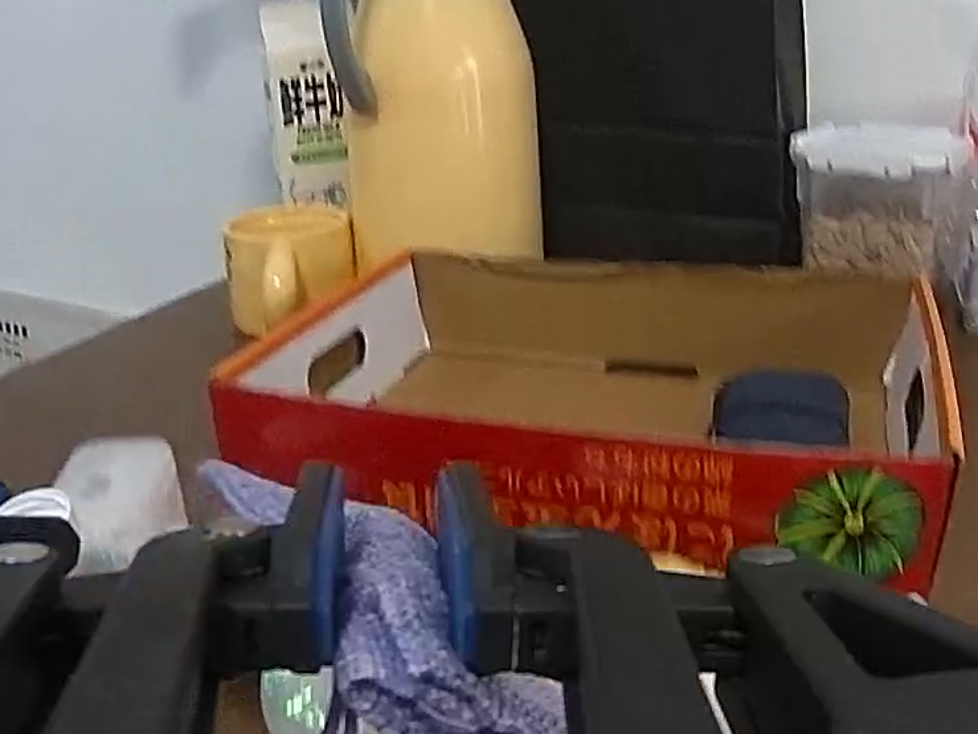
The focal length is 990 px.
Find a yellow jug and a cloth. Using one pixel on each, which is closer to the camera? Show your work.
Yellow jug: at (436, 70), depth: about 65.3 cm
Cloth: at (405, 680), depth: about 10.2 cm
Comparison: 10.2 < 65.3
Closer to the camera: cloth
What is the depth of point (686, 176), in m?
0.712
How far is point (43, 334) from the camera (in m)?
1.400
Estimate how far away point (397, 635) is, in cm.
10.7
